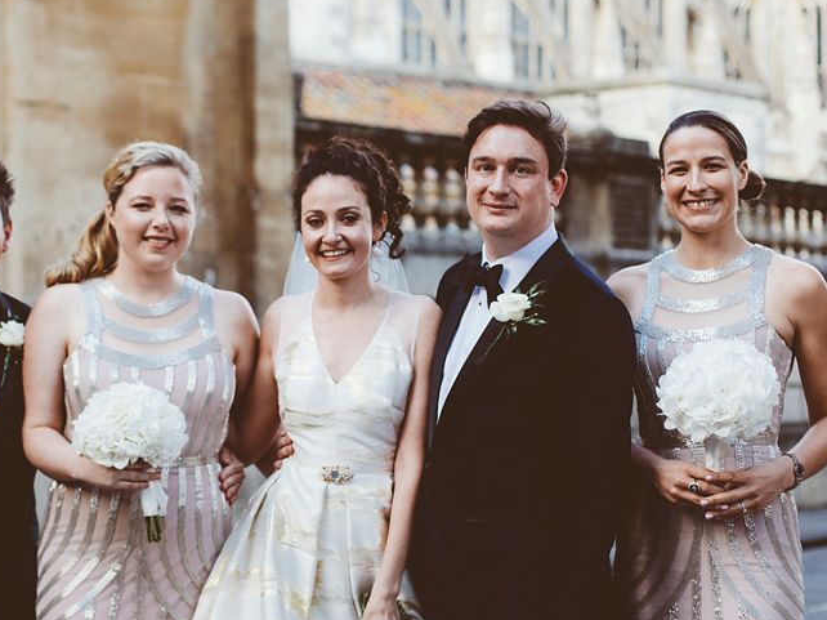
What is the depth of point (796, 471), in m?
3.48
